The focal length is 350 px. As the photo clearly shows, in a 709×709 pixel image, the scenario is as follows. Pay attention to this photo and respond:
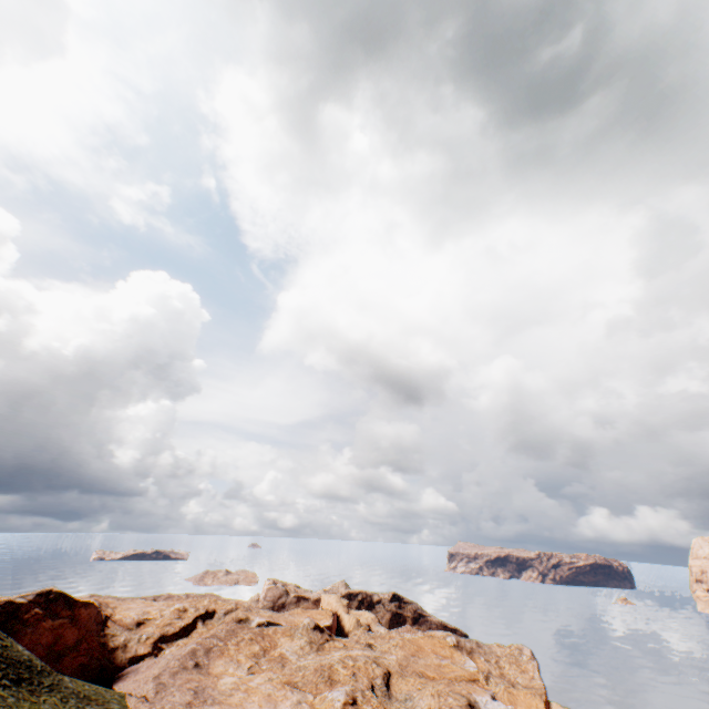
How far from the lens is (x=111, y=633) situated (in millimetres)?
50594

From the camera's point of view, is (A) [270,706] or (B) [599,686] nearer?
(A) [270,706]

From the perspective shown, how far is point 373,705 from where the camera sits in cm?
3247

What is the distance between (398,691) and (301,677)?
1043 centimetres

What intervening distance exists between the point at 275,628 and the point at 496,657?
126 ft

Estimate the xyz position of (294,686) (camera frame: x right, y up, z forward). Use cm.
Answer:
(-623, -3422, 3656)

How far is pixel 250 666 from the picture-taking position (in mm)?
42031

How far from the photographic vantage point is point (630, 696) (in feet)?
212

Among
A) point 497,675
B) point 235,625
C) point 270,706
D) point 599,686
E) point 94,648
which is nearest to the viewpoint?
point 270,706

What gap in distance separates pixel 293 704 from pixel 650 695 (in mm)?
75768

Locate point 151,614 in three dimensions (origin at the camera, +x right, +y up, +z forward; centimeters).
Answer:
(-3475, -4440, 6059)

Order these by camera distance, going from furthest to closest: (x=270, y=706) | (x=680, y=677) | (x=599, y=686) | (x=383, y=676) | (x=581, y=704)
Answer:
(x=680, y=677), (x=599, y=686), (x=581, y=704), (x=383, y=676), (x=270, y=706)

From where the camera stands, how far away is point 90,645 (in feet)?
138

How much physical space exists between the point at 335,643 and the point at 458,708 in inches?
999

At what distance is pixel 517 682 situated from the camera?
53.8m

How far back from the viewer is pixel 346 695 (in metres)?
32.7

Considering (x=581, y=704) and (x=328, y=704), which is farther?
(x=581, y=704)

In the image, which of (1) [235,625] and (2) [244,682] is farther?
(1) [235,625]

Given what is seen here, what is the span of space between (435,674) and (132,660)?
39.0 m

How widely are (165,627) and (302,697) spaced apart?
33.8 m

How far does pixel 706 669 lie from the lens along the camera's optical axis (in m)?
79.9

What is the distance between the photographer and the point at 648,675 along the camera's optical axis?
245 ft

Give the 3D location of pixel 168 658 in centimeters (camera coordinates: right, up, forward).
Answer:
(-2306, -3780, 4406)
